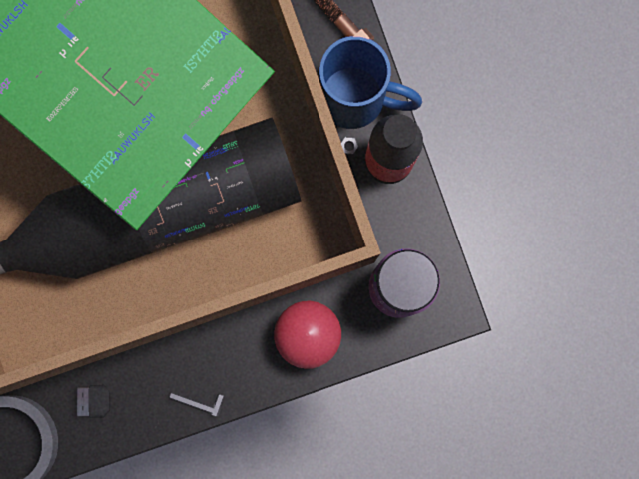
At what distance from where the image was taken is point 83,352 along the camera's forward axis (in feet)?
3.326

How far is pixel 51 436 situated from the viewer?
43.36 inches

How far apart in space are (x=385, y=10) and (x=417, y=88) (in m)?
0.161

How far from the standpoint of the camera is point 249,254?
1139 mm

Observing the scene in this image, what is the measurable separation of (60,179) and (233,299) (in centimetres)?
25.5

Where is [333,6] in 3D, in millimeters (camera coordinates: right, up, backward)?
(15, 239, -1148)

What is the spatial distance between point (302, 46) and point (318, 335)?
27.4cm

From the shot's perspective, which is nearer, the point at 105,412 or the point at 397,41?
the point at 105,412

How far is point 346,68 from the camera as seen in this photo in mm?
1157

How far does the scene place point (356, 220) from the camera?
3.363ft

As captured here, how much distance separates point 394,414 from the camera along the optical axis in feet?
6.719

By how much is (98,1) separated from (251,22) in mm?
219

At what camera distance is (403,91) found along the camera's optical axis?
3.476 feet

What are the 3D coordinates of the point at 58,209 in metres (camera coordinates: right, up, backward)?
(-0.247, 0.029, -1.060)

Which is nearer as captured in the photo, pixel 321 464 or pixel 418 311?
pixel 418 311

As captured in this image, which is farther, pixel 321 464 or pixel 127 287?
pixel 321 464

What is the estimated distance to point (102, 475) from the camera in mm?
2037
